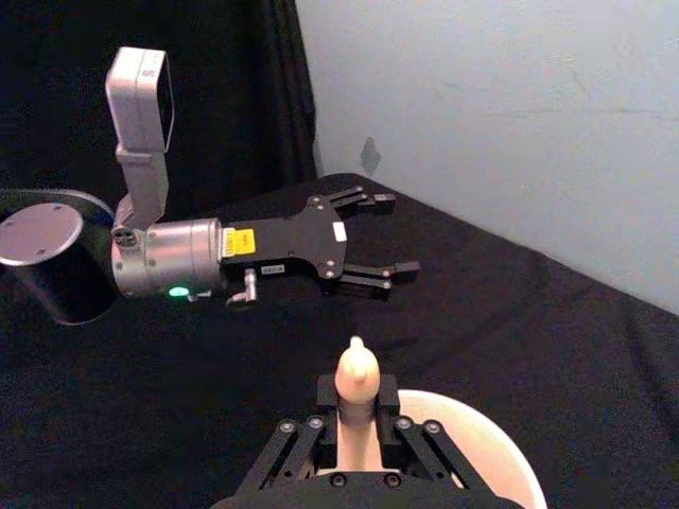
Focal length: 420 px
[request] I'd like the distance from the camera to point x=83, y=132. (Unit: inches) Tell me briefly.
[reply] Depth: 30.4 in.
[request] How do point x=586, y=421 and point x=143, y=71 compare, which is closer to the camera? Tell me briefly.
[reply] Pretty sure it's point x=143, y=71.
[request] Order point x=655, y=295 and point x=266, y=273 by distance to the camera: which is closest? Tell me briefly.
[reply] Point x=266, y=273 is nearer.
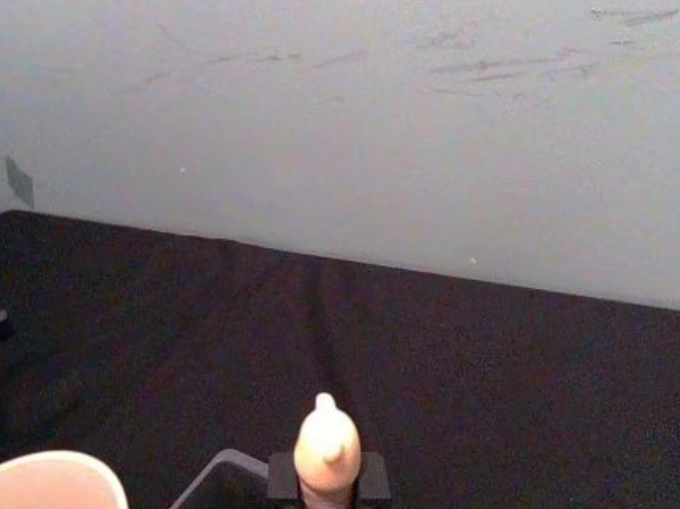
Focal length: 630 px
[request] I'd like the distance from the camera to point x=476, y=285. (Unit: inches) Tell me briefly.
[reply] Depth: 18.3 in.
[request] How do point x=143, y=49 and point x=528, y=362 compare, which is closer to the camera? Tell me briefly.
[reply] Pretty sure it's point x=528, y=362.
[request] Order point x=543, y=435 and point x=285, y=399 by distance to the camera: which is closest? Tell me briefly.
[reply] Point x=543, y=435 is nearer.
